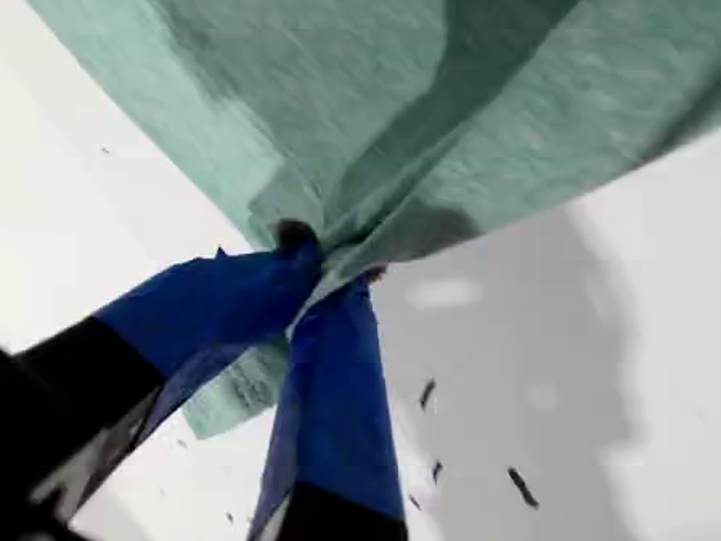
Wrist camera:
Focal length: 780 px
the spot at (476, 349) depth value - 21.9 centimetres.
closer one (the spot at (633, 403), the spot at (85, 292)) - The spot at (633, 403).
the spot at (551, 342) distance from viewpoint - 21.0 centimetres.
